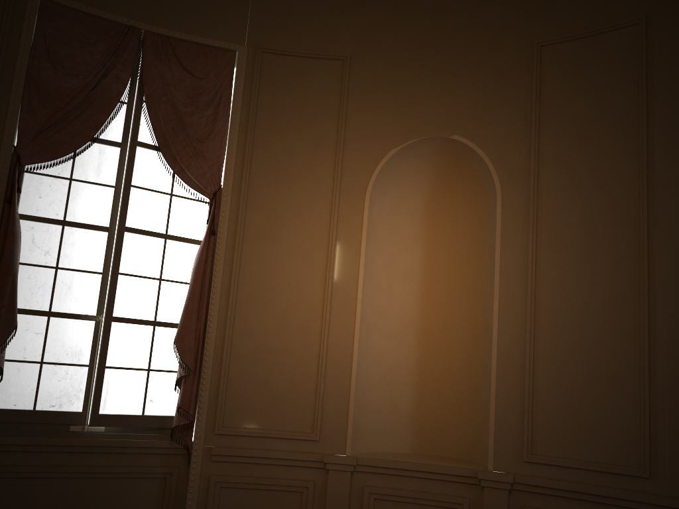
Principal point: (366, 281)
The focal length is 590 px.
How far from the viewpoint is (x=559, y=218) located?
3789 millimetres

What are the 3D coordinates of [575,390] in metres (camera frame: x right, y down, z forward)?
(1.26, 0.66, 3.56)

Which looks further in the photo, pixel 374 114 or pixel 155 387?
pixel 374 114

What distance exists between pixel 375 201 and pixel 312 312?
95cm

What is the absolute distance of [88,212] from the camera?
13.3 feet

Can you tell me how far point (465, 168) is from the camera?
172 inches

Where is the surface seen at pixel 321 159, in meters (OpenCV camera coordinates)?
(-0.33, -0.89, 4.28)

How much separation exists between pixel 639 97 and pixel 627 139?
268mm

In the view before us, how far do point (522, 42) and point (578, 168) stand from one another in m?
1.04

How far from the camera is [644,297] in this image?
3.41 metres

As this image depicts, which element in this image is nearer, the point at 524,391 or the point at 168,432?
the point at 524,391

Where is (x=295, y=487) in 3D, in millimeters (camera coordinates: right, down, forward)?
(-472, 1363, 3893)

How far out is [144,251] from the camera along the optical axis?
13.4 feet

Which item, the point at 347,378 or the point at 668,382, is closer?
the point at 668,382

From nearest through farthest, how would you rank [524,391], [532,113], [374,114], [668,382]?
[668,382] → [524,391] → [532,113] → [374,114]

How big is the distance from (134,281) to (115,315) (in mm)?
261

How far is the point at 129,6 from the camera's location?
4.14 metres

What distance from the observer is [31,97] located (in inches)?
149

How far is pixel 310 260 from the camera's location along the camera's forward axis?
4.16 metres

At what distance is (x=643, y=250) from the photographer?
136 inches

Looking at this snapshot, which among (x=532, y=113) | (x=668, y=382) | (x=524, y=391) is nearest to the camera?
(x=668, y=382)

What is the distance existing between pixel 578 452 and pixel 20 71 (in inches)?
165

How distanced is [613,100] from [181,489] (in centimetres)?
387
